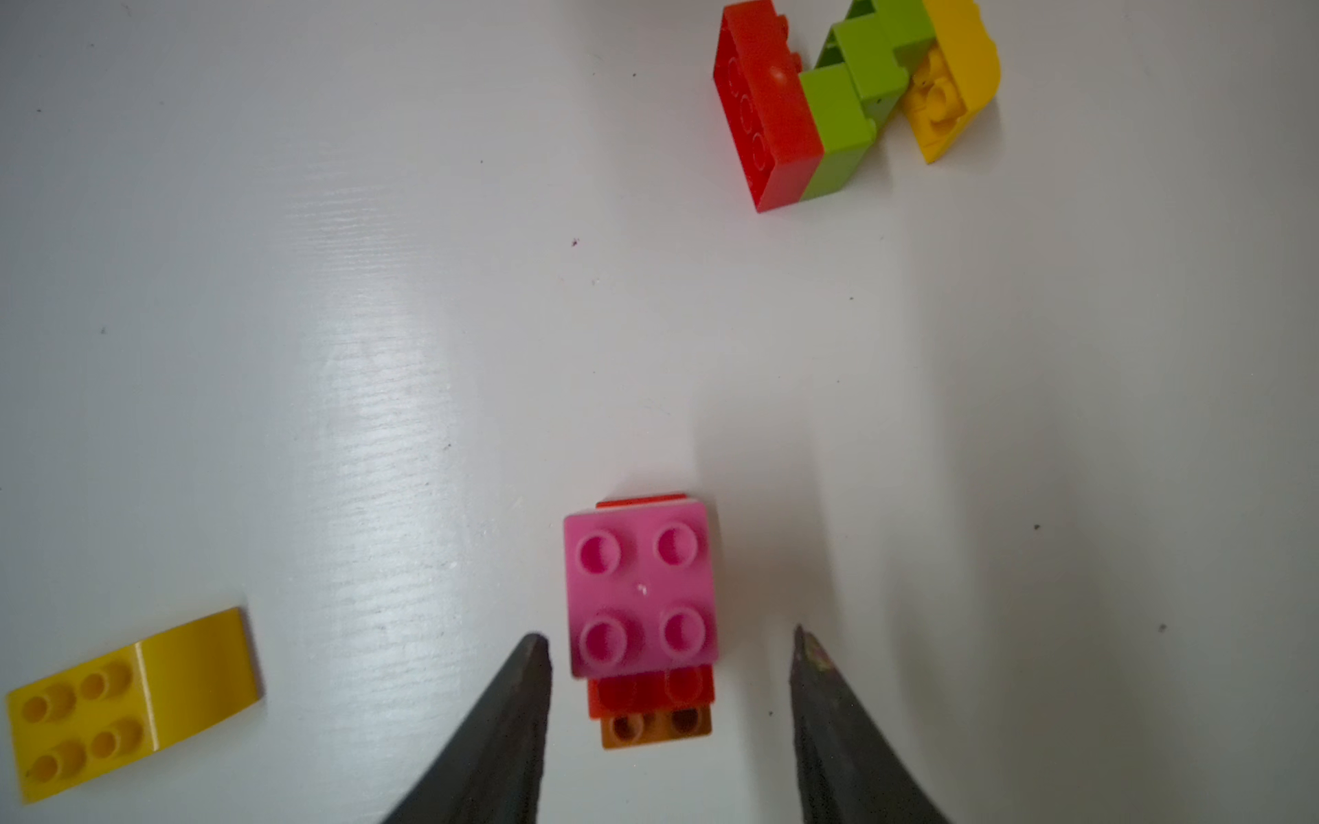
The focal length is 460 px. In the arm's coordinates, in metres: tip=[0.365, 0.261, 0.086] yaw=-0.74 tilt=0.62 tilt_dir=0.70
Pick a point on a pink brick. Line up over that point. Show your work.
Pink brick: at (643, 599)
Going straight down, the gripper lands at: (659, 639)
Offset right in the picture ≈ -0.004 m
Offset up in the picture ≈ 0.009 m
Picture right, in the arm's axes = (cos(yaw), sin(yaw)) = (cos(-0.74), sin(-0.74)) = (0.738, -0.674)
Picture up, in the arm's axes = (-sin(yaw), cos(yaw)) = (0.674, 0.738)
Move = offset right * picture right + offset up * picture up = -0.004 * (0.738, -0.674) + 0.009 * (0.674, 0.738) = (0.003, 0.009) m
New position = tip + move = (0.365, 0.261) + (0.003, 0.009) = (0.368, 0.270) m
Length of the move = sqrt(0.003^2 + 0.009^2) = 0.009 m
Lined up already (within 0.02 m)? 0.009 < 0.02, so yes
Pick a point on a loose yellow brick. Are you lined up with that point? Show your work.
Loose yellow brick: at (136, 702)
Going straight down, the gripper lands at: (659, 639)
Offset right in the picture ≈ -0.156 m
Offset up in the picture ≈ -0.027 m
Picture right, in the arm's axes = (cos(yaw), sin(yaw)) = (cos(-0.74), sin(-0.74)) = (0.738, -0.674)
Picture up, in the arm's axes = (-sin(yaw), cos(yaw)) = (0.674, 0.738)
Move = offset right * picture right + offset up * picture up = -0.156 * (0.738, -0.674) + (-0.027) * (0.674, 0.738) = (-0.133, 0.085) m
New position = tip + move = (0.365, 0.261) + (-0.133, 0.085) = (0.232, 0.346) m
Length of the move = sqrt((-0.133)^2 + 0.085^2) = 0.158 m
Lined up (within 0.02 m)? 0.158 >= 0.02, so no
